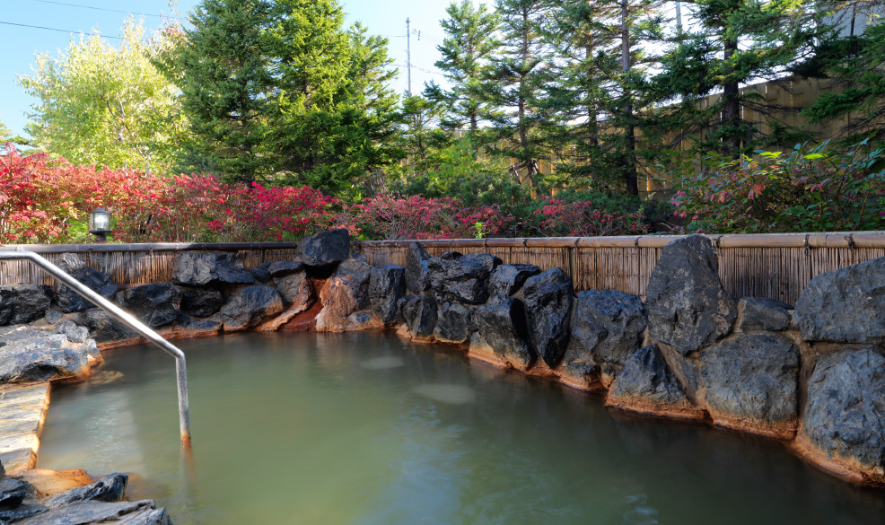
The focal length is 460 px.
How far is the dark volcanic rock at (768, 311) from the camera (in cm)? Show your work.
Edges: (737, 308), (793, 309)
Real size: about 40.5 cm
Size in pixels = sqrt((793 - 737)^2 + (309 - 308)^2) = 56 px
Depth = focal length * real size / size in pixels = 460 * 40.5 / 56 = 332.7 cm
